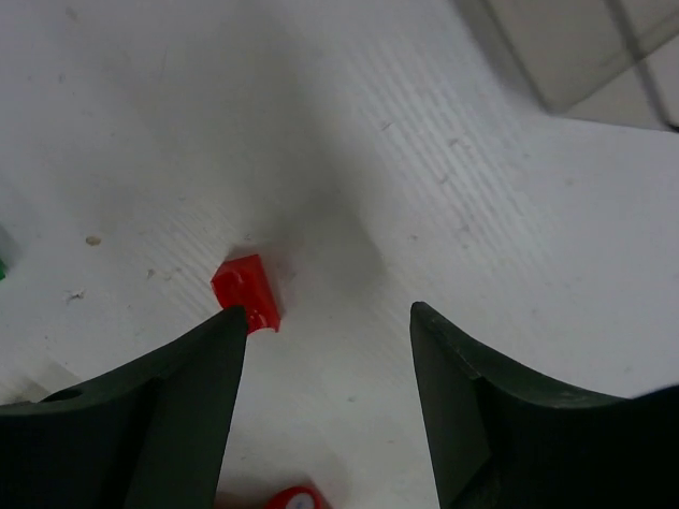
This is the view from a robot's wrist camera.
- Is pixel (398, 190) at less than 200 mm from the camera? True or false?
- True.
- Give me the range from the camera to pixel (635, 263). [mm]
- Approximately 178 mm.
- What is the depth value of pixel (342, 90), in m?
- Maybe 0.150 m.
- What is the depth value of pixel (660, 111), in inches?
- It's 6.1 in away.
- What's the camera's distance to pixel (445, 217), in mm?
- Close to 168 mm.
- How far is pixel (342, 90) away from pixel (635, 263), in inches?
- Just about 5.6 in.
